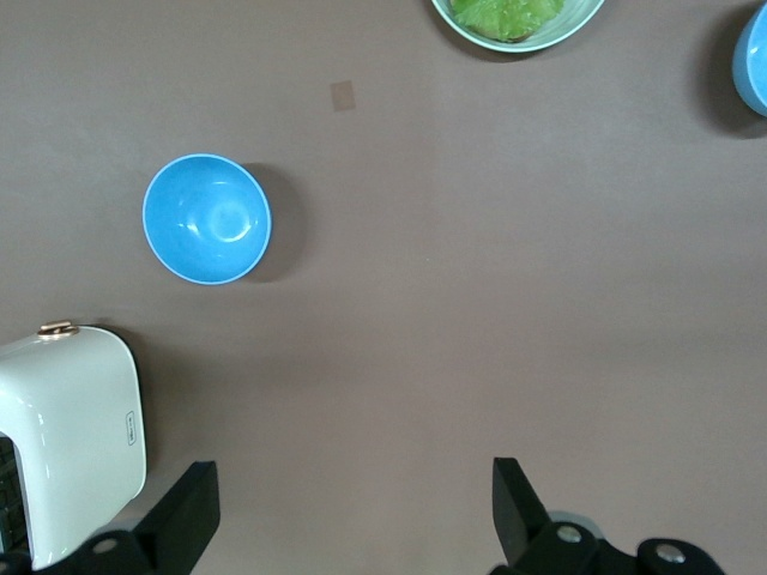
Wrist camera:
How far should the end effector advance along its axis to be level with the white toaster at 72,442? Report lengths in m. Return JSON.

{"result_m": 0.277}

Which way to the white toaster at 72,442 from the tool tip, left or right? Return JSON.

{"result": "left"}

